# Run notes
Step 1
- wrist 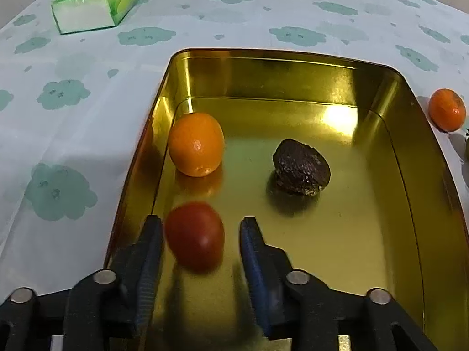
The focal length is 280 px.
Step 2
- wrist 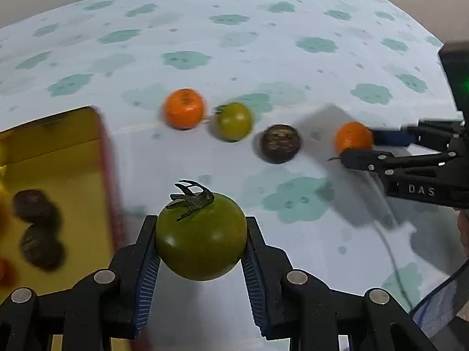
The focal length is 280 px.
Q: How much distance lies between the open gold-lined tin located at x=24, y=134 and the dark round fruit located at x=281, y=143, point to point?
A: 9.8 inches
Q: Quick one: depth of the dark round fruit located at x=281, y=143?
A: 9.6 inches
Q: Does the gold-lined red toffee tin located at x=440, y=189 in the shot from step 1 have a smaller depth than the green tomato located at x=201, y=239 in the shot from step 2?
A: No
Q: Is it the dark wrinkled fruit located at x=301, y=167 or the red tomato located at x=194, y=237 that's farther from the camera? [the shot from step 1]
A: The dark wrinkled fruit
